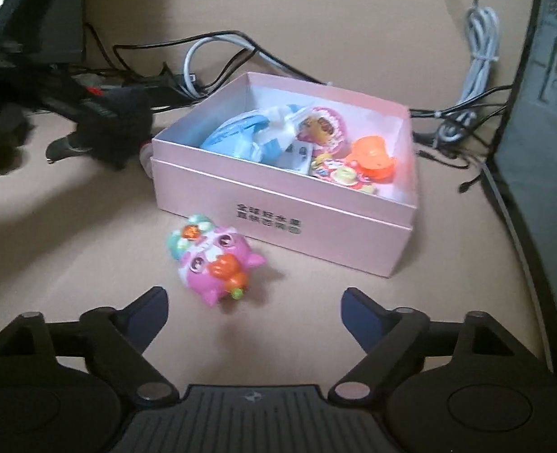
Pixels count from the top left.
Of the spot at pixel (x=273, y=160) and the worktop at (x=69, y=260), nearest the camera position is the worktop at (x=69, y=260).
Measured from the camera, the spot at pixel (x=394, y=252) is 8.8 inches away.
In the comparison between the pink box at (x=285, y=196) and the spot at pixel (x=490, y=269), the closer to the camera is the pink box at (x=285, y=196).
